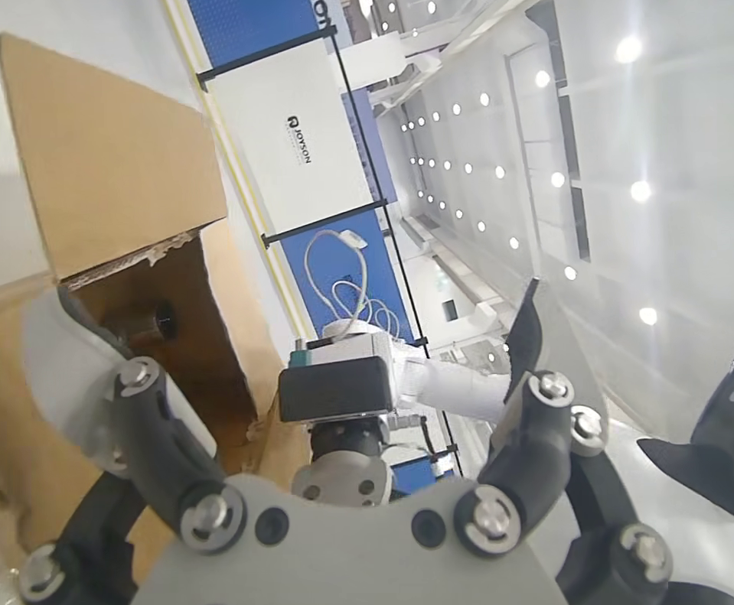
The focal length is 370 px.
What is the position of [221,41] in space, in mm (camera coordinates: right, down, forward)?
(-1111, -1990, 2550)

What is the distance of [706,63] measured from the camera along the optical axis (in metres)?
2.840

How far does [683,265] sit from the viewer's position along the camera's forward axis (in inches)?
148.25

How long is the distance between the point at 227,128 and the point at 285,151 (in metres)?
0.497

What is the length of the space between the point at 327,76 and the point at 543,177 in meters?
3.917

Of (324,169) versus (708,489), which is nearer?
(708,489)

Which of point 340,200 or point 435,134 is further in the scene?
point 435,134

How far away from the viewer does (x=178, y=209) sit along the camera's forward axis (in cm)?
30.5

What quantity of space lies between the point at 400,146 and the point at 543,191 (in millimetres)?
2782

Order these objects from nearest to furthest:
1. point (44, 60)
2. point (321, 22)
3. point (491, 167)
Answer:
point (44, 60) < point (321, 22) < point (491, 167)

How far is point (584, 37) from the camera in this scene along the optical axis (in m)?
3.826

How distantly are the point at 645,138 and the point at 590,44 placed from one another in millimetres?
1258

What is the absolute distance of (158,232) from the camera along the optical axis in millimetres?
268

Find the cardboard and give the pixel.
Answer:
[115,164]

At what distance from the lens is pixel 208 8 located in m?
2.450

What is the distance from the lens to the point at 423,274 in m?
6.955

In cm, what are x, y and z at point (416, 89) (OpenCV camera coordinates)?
(91.7, -388.9, 637.2)

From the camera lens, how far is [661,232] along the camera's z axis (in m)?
3.860
